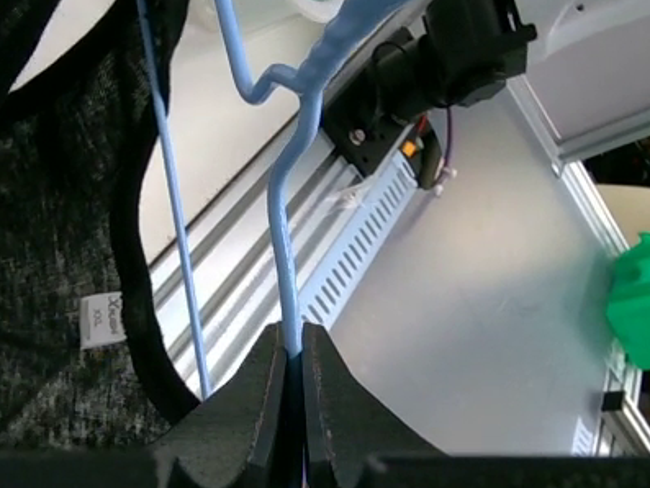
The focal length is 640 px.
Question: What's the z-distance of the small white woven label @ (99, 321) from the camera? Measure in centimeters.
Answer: ~35.2 cm

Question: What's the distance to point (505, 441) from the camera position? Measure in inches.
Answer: ~24.3 in

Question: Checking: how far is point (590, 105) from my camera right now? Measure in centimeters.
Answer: ~85.9 cm

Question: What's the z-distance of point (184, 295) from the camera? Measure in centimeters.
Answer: ~39.7 cm

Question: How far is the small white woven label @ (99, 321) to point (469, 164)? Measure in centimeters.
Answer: ~47.3 cm

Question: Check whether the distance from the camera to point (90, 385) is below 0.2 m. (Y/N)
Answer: N

